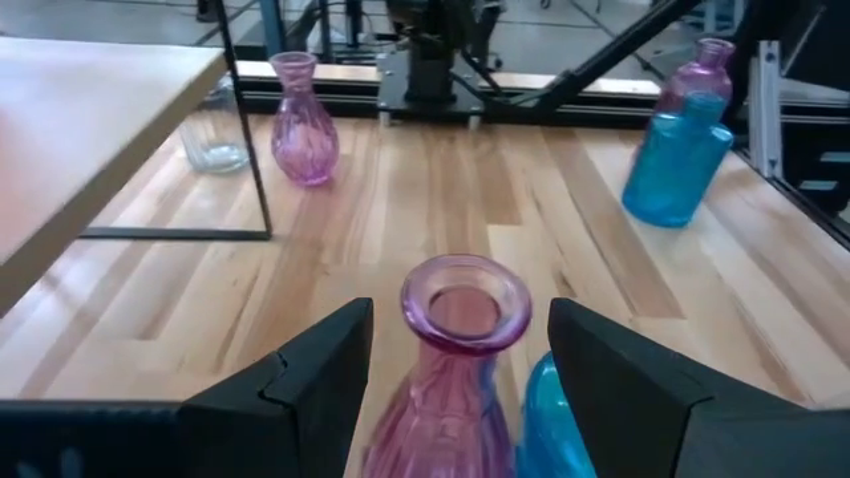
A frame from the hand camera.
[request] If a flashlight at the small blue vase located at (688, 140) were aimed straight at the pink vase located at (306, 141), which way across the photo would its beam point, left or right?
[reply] left
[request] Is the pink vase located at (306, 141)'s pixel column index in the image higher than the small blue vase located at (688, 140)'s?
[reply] no
